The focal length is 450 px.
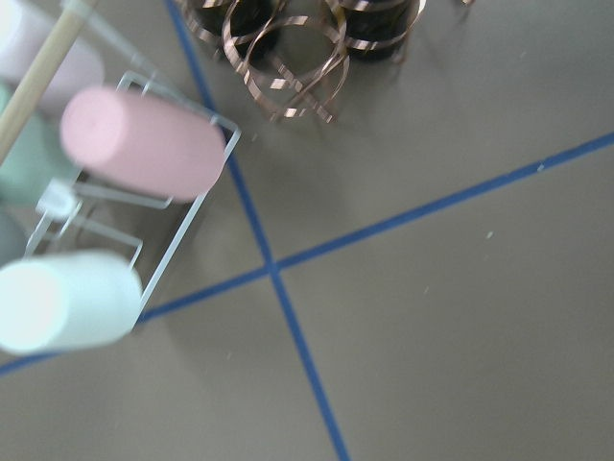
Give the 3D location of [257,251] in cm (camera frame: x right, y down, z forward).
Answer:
(-4.7, 1.7, 42.1)

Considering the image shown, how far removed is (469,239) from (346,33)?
0.21m

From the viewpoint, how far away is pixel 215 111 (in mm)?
438

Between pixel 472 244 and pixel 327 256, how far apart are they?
0.13 metres

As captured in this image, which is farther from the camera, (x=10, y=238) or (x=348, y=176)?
(x=348, y=176)

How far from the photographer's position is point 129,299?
12.96 inches

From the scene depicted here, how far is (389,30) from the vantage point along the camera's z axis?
369mm

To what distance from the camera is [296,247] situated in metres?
0.42

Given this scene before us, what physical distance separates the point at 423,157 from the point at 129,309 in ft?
0.93

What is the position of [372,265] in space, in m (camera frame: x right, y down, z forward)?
(0.060, 0.030, 0.409)

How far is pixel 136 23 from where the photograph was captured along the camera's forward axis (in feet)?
1.49

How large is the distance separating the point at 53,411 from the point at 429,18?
520mm

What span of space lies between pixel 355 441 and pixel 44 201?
31.5cm

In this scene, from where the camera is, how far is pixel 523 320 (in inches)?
15.45

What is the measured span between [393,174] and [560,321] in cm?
19.5

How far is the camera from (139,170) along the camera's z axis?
30.4 centimetres

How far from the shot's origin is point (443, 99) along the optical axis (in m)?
0.42

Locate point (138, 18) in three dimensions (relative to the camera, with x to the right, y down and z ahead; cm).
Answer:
(-17.3, -21.9, 45.5)

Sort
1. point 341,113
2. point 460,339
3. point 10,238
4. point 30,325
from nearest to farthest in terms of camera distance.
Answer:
point 30,325 → point 10,238 → point 460,339 → point 341,113

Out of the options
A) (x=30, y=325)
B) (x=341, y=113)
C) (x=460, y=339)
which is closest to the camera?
(x=30, y=325)

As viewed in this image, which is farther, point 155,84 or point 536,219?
point 155,84

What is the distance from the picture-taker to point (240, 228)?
0.42 metres
